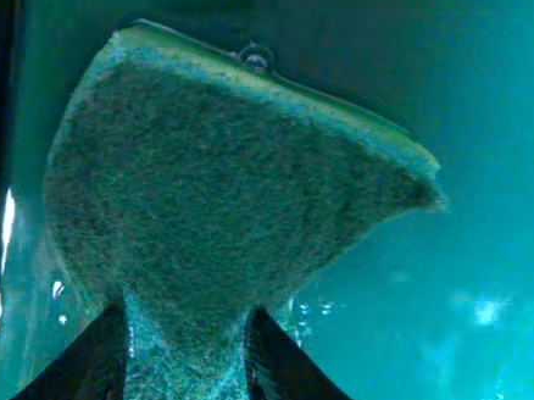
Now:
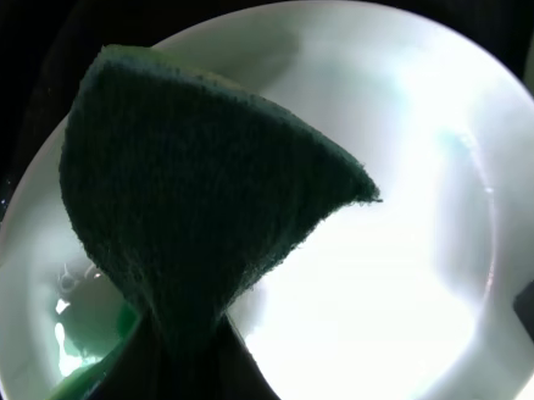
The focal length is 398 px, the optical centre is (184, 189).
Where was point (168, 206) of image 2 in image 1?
moved
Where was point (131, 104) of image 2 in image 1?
moved
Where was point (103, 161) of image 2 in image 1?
moved
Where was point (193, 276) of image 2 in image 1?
moved
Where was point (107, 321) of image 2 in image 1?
out of view
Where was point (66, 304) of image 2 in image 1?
out of view
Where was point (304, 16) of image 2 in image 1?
out of view
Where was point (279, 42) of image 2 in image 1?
out of view
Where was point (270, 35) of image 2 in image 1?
out of view
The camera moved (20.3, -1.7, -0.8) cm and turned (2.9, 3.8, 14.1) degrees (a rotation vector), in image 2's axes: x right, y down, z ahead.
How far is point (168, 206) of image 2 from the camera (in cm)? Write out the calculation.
In image 1: it moved, so can't triangulate
Depth by eye ≈ 8.4 cm
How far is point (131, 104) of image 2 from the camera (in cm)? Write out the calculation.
In image 1: it moved, so can't triangulate
Depth by eye ≈ 8.4 cm
